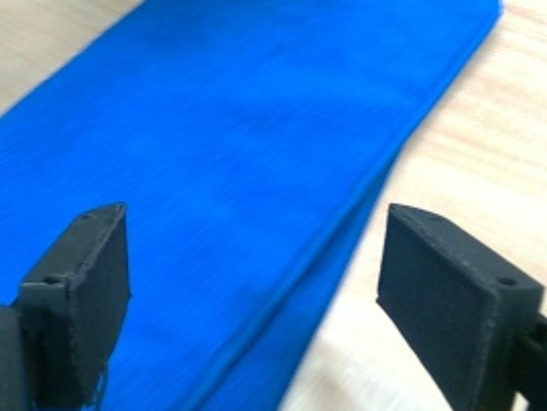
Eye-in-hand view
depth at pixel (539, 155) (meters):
0.20
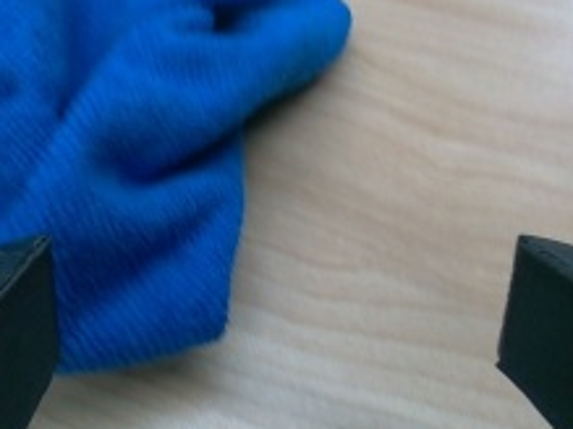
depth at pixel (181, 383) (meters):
0.14
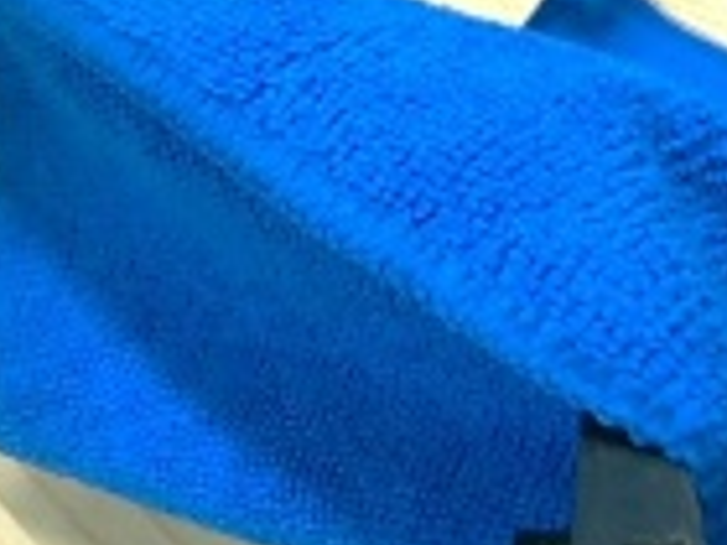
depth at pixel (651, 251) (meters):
0.10
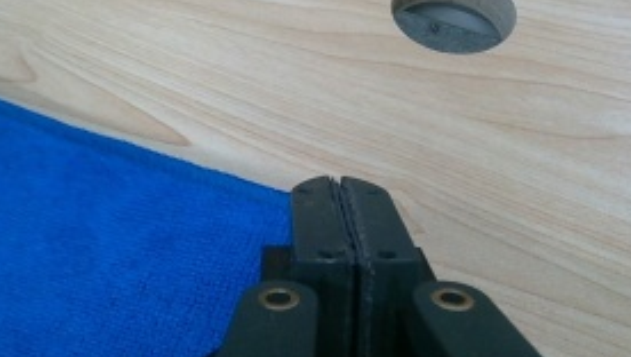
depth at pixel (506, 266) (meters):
0.15
